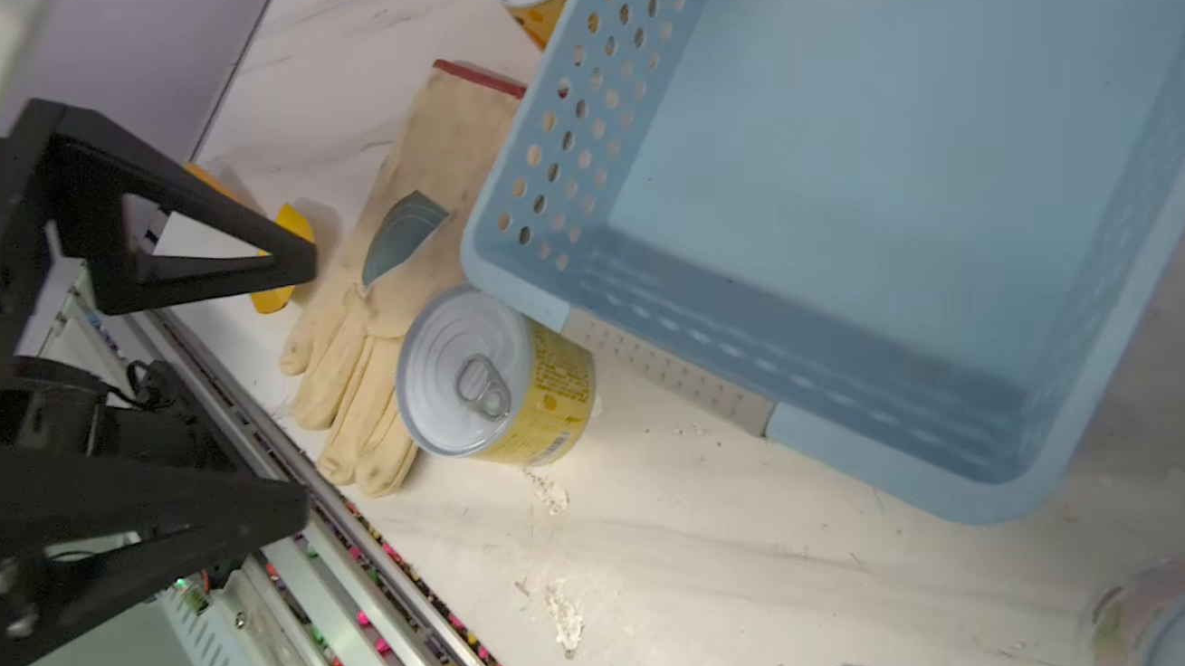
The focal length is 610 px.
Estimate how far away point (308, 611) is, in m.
0.377
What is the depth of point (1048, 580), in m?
0.206
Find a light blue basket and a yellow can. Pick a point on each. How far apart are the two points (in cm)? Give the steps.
Light blue basket: at (851, 176), depth ~ 26.4 cm
Yellow can: at (494, 384), depth ~ 26.4 cm
Gap across the image ~ 17.6 cm
Depth gap = 26.4 - 26.4 = 0.0 cm
Straight-line distance = sqrt(gap across the image**2 + depth gap**2) = sqrt(17.6**2 + 0.0**2) = 17.6 cm
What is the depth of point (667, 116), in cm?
31.4
